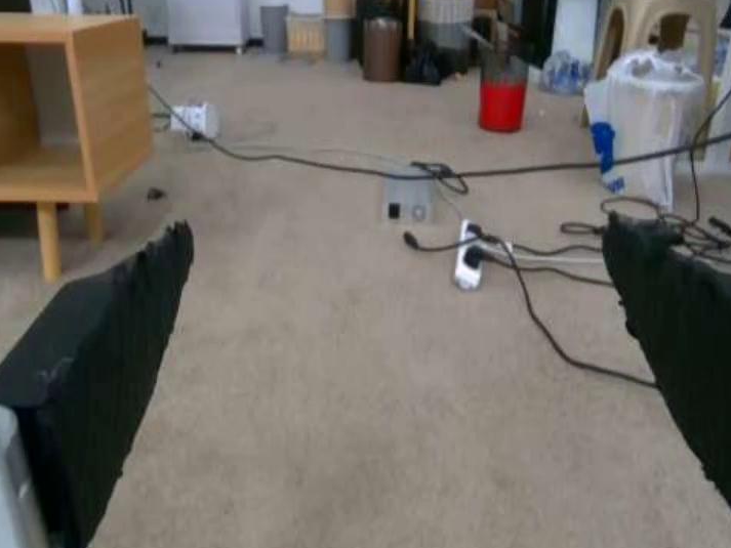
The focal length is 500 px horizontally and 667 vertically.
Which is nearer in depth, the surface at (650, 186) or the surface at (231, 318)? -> The surface at (231, 318)
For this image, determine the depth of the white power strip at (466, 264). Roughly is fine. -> 1.1 m
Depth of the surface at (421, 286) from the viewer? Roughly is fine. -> 1.1 m
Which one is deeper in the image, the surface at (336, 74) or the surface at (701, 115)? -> The surface at (336, 74)
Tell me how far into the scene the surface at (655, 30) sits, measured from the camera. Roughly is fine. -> 1.8 m
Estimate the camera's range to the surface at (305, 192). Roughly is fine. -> 1.5 m
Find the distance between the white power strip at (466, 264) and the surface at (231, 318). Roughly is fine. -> 0.5 m
